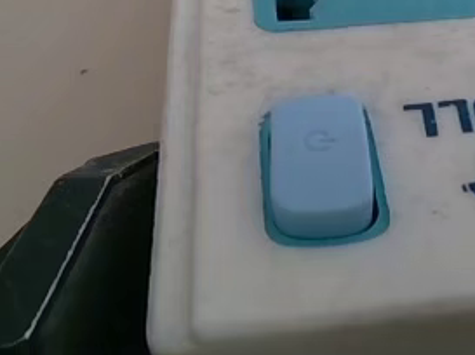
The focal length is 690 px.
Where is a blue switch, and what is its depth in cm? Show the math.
Position in the image: (322, 178)
Edge pixels: (269, 171), (372, 163)
Apparent size = sqrt((372 - 269)^2 + (171 - 163)^2) = 103 px
True size ≈ 1.0 cm
Depth = focal length * true size / apparent size = 690 * 1.0 / 103 = 6.7 cm
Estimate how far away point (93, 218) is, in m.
0.070
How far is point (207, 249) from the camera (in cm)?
6.5
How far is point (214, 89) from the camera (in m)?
0.080
